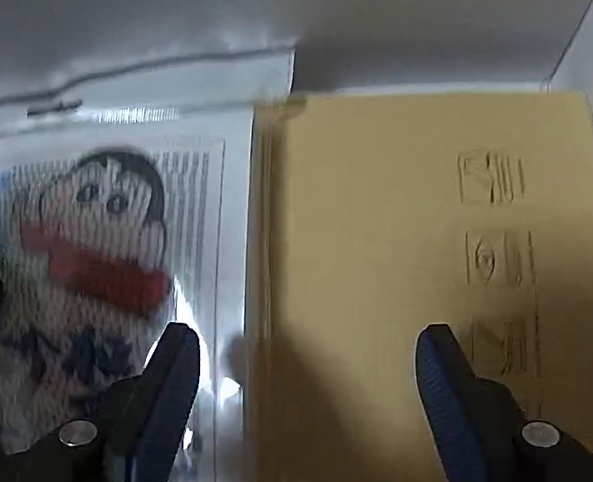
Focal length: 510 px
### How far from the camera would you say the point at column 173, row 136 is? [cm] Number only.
16.2

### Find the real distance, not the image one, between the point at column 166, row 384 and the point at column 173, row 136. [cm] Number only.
8.8

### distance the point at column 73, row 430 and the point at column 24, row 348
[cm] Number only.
8.5

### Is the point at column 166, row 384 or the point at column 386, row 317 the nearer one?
point at column 166, row 384

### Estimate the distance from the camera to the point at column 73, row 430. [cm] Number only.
8.4

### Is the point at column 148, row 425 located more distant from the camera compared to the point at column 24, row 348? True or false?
False.

